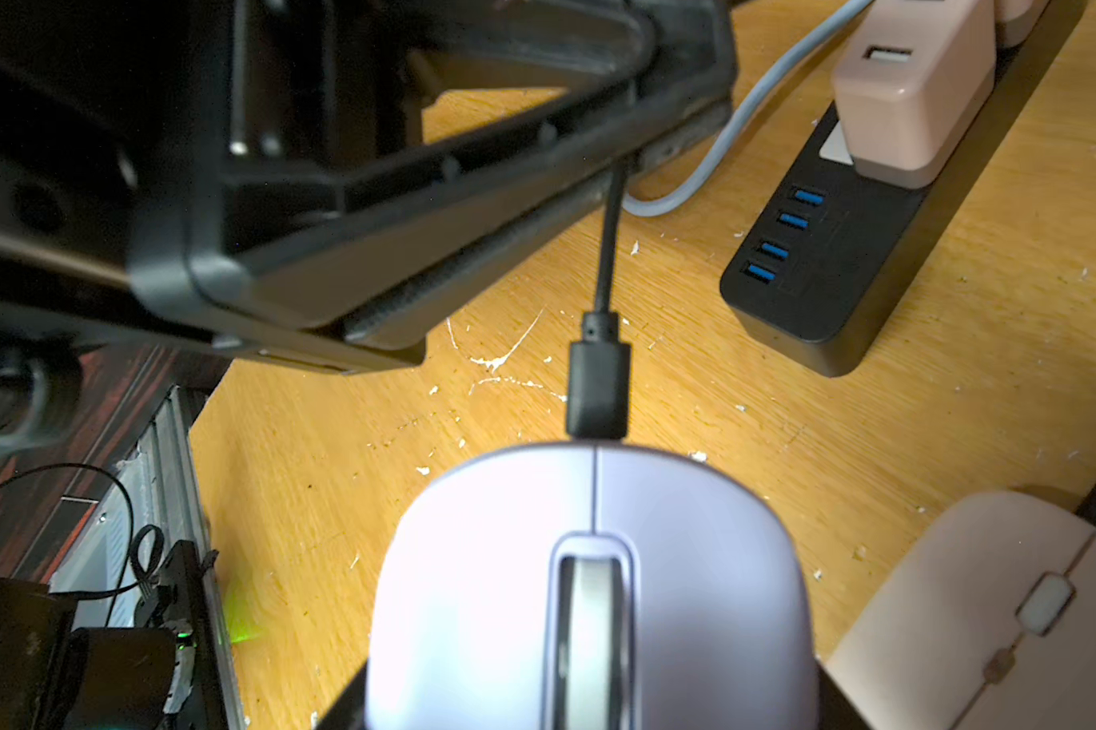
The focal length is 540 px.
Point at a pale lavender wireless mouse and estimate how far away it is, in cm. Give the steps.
Pixel: (587, 611)
Opposite edges: (372, 632), (811, 632)
Apparent size = 811 − 372 = 439 px
Real size ≈ 5.6 cm
Distance = focal length × real size / apparent size = 540 × 5.6 / 439 = 6.9 cm
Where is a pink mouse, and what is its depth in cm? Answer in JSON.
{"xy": [1021, 636], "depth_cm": 13.0}
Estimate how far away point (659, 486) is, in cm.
6.9
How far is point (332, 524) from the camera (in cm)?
34.3
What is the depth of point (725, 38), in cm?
8.1
